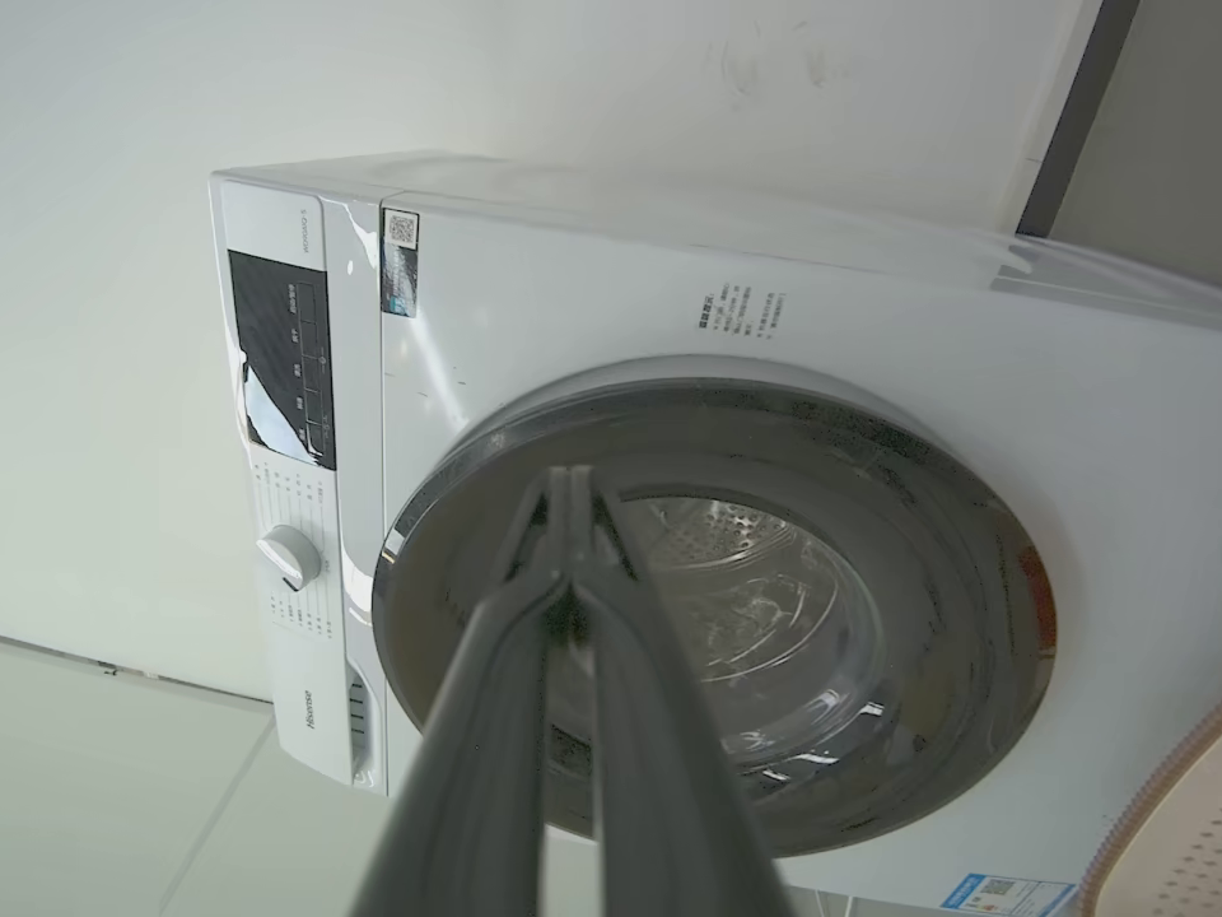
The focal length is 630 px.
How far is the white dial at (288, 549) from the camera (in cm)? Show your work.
Physical span ~ 5.5 cm
Opposite edges: (272, 529), (313, 580)
Span in pixels = sqrt((313 - 272)**2 + (580 - 529)**2) = 65 px
Depth = focal length * physical span / span in pixels = 630 * 5.5 / 65 = 53.3 cm
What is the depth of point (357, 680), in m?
0.603
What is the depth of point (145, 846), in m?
1.100
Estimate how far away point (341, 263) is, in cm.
41.7
